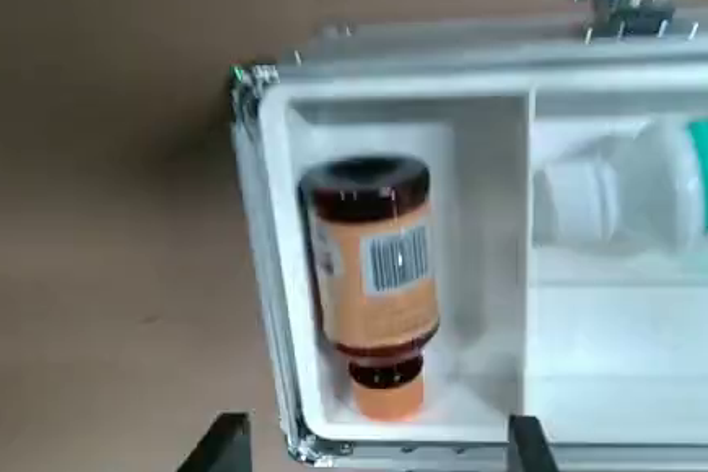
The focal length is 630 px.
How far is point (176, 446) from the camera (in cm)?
42.0
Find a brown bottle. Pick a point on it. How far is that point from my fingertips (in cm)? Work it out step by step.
Where the fingertips would meet: at (381, 440), depth ~ 15.6 cm
Brown bottle: at (367, 202), depth ~ 20.8 cm
Forward = object depth - fingertip depth = 20.8 - 15.6 = 5.2 cm
Right of the fingertips ~ -0.7 cm
Down from the fingertips ~ -6.1 cm
Total distance = sqrt(forward**2 + right**2 + down**2) = sqrt(5.2**2 + (-0.7)**2 + (-6.1)**2) = 8.0 cm
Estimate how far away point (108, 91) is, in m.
0.33
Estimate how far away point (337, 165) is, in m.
0.23
